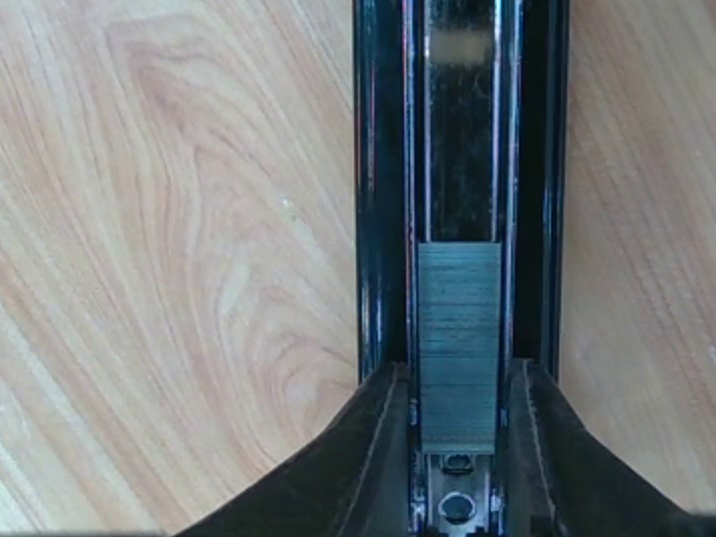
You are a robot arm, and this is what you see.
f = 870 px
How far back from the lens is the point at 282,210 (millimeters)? Depth: 152 millimeters.
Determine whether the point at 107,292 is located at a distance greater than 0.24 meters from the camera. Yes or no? No.
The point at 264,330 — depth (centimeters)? 16.0 centimeters from the camera.
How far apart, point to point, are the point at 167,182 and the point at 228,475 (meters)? Estimated: 0.059 meters.
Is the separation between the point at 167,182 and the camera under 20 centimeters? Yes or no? Yes.
